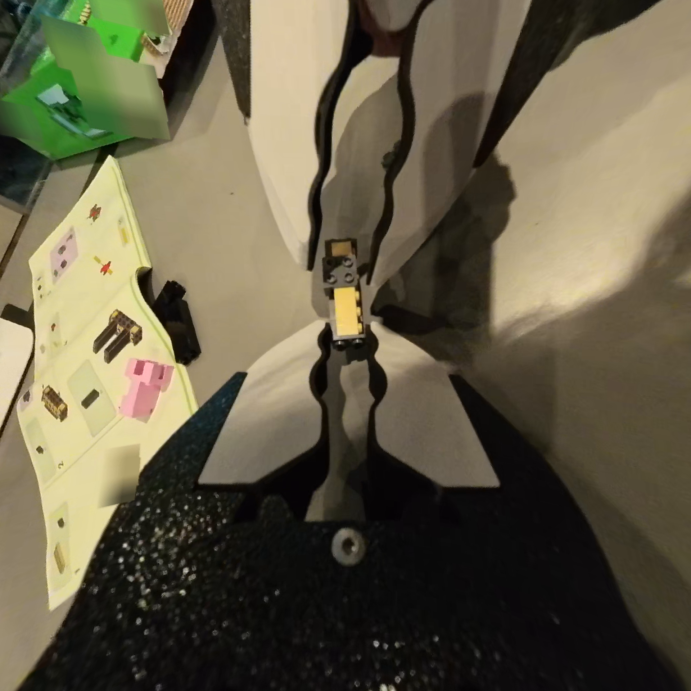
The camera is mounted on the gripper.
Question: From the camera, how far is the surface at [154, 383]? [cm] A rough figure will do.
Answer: The depth is 19 cm.

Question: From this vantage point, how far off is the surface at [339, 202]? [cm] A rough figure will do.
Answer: It's roughly 18 cm from the lens.

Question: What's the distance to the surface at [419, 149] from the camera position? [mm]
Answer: It's 91 mm away.

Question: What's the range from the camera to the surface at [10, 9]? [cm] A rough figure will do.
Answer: The camera is 225 cm from the surface at [10, 9].

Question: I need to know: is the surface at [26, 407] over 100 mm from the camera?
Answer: Yes

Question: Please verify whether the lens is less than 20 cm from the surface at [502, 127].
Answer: Yes

